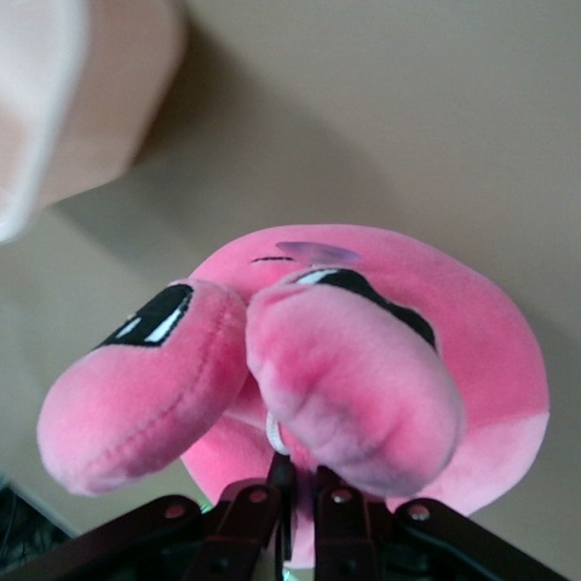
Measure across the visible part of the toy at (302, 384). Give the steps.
Actual size ≈ 13.7 cm
Endpoints: (122, 325), (532, 461)
Size in the image = √((532 − 122)² + (461 − 325)²) = 432 px
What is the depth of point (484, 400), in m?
0.150
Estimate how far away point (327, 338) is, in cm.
10.8
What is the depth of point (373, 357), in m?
0.103
